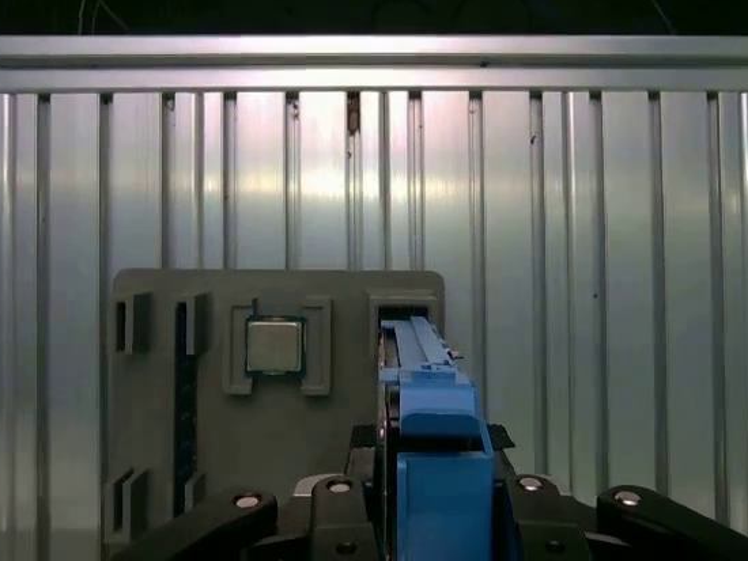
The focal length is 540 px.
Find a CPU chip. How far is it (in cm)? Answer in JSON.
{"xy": [274, 348], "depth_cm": 32.6}
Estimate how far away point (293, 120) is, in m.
0.36
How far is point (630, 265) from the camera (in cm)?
35.6
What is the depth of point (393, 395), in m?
0.14
